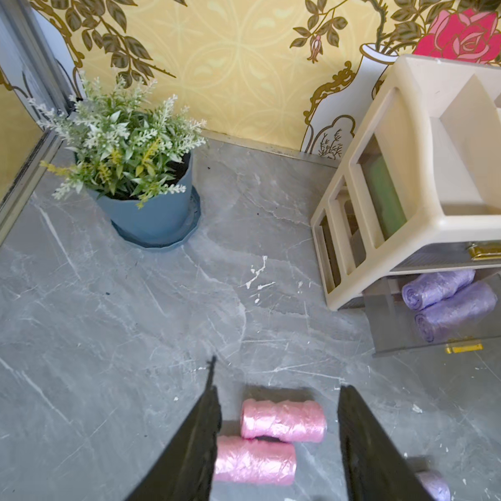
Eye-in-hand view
**Question:** From the fingertips, how far forward (along the gripper axis) is the potted plant?
**Answer:** approximately 242 millimetres

**Question:** my fingertips and the pink roll @ (292, 421), less than 100 millimetres apart? Answer yes or no.
**Answer:** no

**Question:** Tell me whether the potted plant is above or below the gripper axis in the wrist view, and how far.
**Answer:** 43 millimetres up

